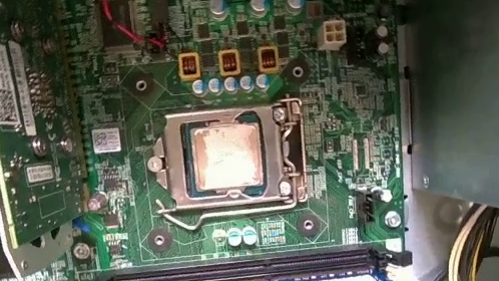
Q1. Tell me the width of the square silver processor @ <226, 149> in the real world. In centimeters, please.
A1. It measures about 3.2 centimeters.

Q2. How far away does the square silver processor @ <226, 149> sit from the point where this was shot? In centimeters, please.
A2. Maybe 18.9 centimeters.

